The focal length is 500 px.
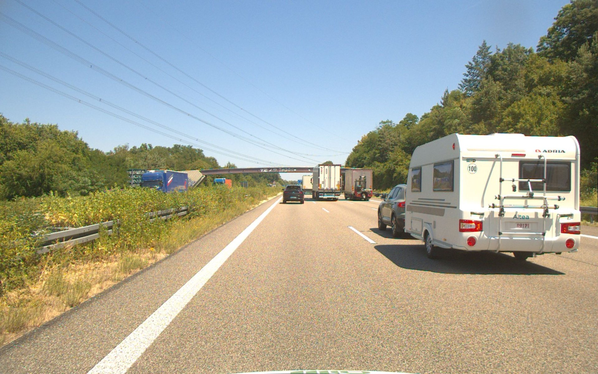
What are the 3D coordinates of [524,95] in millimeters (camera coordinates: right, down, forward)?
(20809, -7973, 47452)

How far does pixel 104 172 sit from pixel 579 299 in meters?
73.1

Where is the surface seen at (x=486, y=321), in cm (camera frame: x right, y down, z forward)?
(213, 153, 587)

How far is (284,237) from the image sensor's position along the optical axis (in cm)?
1552

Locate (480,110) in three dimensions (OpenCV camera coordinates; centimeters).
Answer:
(2117, -833, 6021)

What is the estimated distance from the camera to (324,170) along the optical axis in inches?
2204

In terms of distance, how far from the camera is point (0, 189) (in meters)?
64.5

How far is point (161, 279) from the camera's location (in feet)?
27.3

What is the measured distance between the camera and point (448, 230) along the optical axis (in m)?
9.83

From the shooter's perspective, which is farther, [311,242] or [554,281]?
[311,242]

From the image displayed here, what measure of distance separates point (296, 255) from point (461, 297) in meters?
4.83

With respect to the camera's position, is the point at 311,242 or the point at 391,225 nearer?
the point at 311,242

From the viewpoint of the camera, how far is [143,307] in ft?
20.9

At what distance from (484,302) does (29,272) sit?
625 centimetres

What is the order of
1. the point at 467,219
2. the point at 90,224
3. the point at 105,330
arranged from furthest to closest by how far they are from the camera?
the point at 90,224
the point at 467,219
the point at 105,330

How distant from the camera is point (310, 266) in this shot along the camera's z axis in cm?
989

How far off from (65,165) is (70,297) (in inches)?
2595

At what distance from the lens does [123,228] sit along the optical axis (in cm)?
1120

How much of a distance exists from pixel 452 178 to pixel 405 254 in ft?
8.13

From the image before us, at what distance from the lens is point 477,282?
8.34 metres

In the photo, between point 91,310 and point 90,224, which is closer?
point 91,310

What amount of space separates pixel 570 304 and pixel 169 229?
9.53 metres

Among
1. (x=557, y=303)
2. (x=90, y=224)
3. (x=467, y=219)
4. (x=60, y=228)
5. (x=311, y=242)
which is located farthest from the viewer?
(x=311, y=242)
